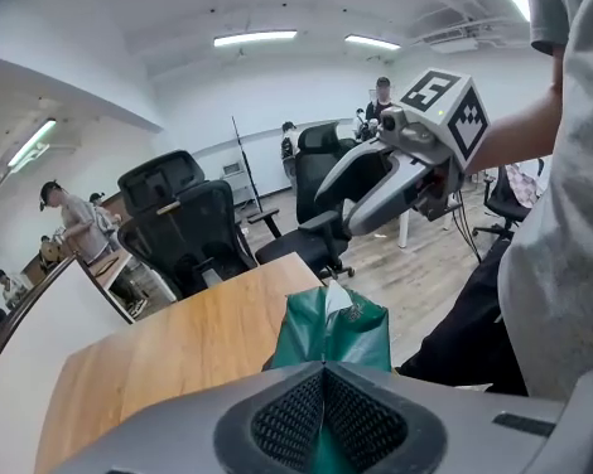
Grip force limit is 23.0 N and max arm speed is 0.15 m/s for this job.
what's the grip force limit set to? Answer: The grip force limit is 23.0 N.
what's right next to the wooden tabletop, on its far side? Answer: Black office chairs are next to the far side of the wooden tabletop.
How far from the point at 321,266 is the green tissue pack located at 333,333? Answer in meters. Use a full sentence. Answer: Measured in 3D, the distance from the green tissue pack located at 333,333 to the point at 321,266 is 1.01 m.
What depth does the camera see the green tissue pack located at 333,333 at? Answer in meters. Use a full sentence. Answer: In camera coordinates, the green tissue pack located at 333,333 has a depth of 0.12 m.
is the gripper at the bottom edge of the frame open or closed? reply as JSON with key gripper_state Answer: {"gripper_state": "closed"}
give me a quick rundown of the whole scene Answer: It's an office-like room with white walls, ceiling lights, black office chairs and several people in the background. A green pack with a white tissue sticking out is at the near gripper, by a wooden tabletop. On the right, someone's arm is by a second gripper with black-and-white markers on it.
How far does the camera sit from the point at 461,237? Answer in meters. Use a full sentence. Answer: The point at 461,237 has a depth from the camera of 1.61 m.
Determine whether the point at 239,145 is positioned at a distance of less than 8.2 m from the camera. Answer yes or no. Answer: Yes.
